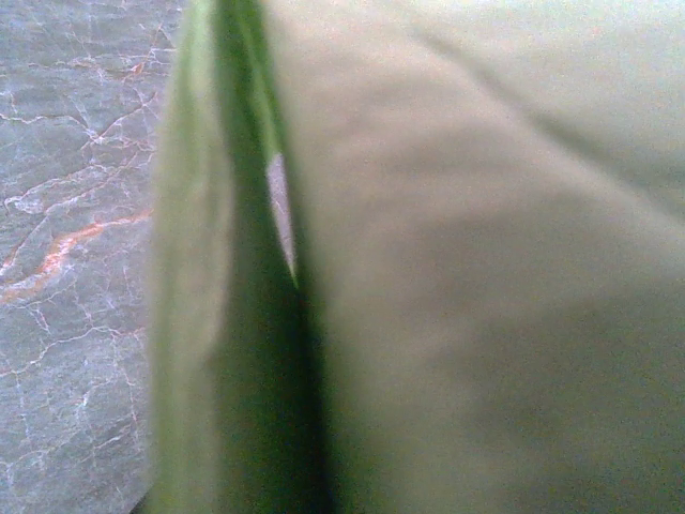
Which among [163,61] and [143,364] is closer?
[143,364]

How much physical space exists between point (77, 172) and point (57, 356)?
0.087m

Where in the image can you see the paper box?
(482, 268)

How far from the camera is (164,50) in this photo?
24.8 cm

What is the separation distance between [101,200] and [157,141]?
1.77 inches

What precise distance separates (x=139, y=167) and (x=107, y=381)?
10.6 cm

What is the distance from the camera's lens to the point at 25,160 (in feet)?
0.631

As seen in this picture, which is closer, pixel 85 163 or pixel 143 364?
pixel 143 364

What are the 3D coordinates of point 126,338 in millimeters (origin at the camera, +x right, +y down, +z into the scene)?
(-92, 35, 184)

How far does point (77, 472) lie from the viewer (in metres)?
0.159

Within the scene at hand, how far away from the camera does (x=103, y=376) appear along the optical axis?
0.174 meters

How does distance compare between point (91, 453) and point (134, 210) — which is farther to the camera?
point (134, 210)

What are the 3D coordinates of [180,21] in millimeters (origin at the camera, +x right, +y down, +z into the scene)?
(-98, -148, 262)

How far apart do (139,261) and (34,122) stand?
85 millimetres

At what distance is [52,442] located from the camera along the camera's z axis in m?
0.159

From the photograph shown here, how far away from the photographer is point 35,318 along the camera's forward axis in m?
0.172

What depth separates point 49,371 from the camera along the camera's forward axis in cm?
16.7

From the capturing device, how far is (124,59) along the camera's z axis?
0.234 metres
